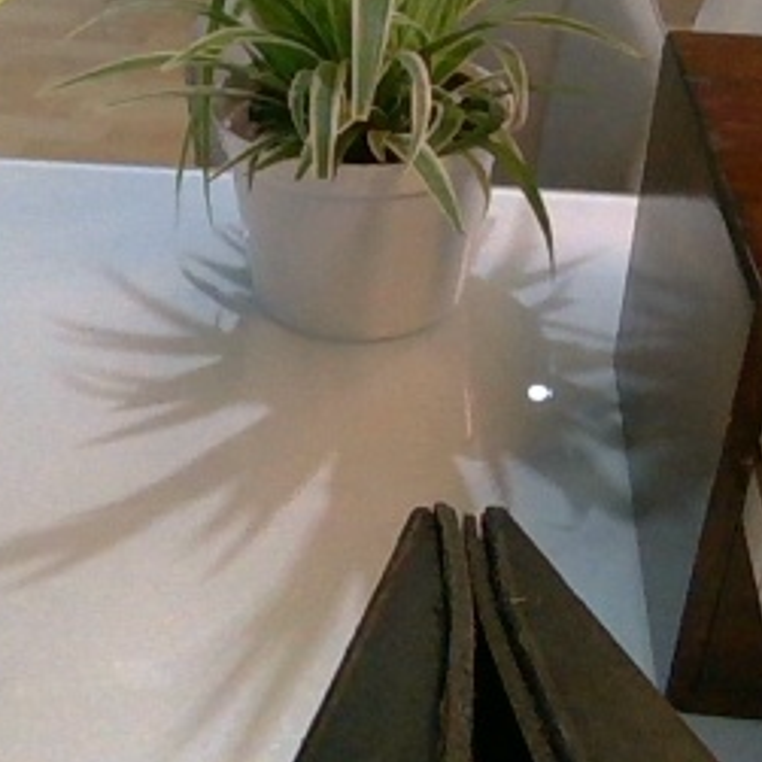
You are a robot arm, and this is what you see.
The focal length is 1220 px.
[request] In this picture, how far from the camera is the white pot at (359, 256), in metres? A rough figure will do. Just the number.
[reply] 0.70
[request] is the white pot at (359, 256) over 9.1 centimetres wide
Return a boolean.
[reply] True
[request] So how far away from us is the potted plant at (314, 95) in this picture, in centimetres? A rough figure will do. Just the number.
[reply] 58
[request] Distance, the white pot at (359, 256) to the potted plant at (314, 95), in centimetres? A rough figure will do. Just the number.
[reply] 14
